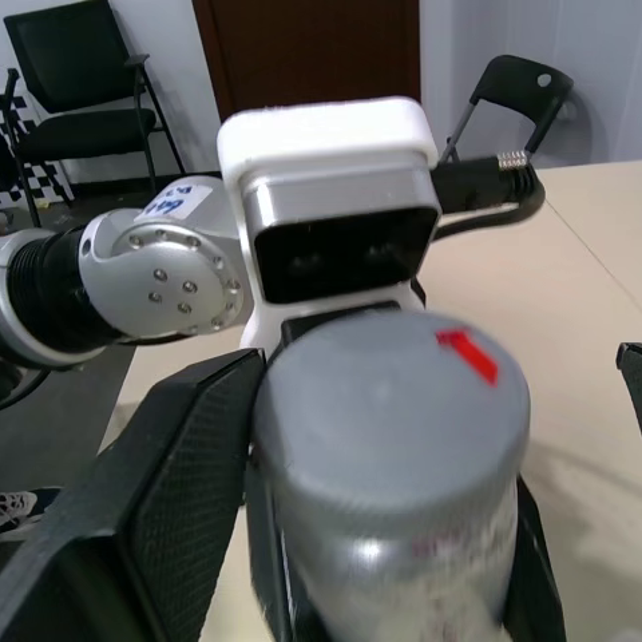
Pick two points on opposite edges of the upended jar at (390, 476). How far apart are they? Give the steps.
True size ≈ 4.0 cm
Endpoints: (268, 476), (515, 476)
Size in pixels = 515 - 268 = 247 px
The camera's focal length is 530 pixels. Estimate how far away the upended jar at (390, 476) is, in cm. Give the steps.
Depth = focal length * true size / size in pixels = 530 * 4.0 / 247 = 8.6 cm
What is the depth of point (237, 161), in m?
0.109
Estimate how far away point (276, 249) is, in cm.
11.4
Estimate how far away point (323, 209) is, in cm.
10.8
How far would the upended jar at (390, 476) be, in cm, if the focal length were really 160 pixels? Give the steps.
Depth = focal length * true size / size in pixels = 160 * 4.0 / 247 = 2.6 cm
